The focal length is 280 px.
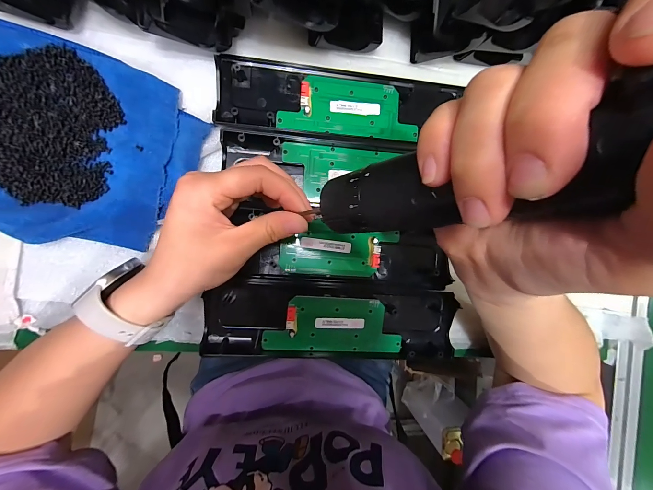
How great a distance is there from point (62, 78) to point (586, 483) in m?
0.502

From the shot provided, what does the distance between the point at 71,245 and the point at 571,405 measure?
0.439 meters

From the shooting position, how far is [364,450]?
249 millimetres

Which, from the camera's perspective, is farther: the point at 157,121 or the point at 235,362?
the point at 235,362

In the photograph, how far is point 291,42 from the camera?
0.893 ft

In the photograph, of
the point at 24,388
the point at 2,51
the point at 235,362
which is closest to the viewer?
the point at 24,388

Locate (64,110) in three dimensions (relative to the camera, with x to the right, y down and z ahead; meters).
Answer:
(-0.221, -0.114, 0.239)

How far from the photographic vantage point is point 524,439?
0.721 ft

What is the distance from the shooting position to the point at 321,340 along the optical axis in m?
0.279

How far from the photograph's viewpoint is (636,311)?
34.9 centimetres

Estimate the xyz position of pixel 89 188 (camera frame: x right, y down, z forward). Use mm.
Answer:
(-204, -49, 244)

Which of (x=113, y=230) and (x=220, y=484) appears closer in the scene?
(x=220, y=484)

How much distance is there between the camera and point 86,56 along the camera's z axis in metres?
0.241

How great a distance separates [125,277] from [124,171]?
0.337 feet

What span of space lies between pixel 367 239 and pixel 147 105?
23.1cm

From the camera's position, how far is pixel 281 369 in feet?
1.337

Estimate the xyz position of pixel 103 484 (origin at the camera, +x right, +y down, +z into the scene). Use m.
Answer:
(-0.189, 0.204, 0.241)

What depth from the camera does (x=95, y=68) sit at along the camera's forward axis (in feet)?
0.794

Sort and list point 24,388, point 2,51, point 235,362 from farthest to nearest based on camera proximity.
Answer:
point 235,362
point 2,51
point 24,388

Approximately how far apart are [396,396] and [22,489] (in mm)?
1145

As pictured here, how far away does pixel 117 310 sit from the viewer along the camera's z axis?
0.633 ft

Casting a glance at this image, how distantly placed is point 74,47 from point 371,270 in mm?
324
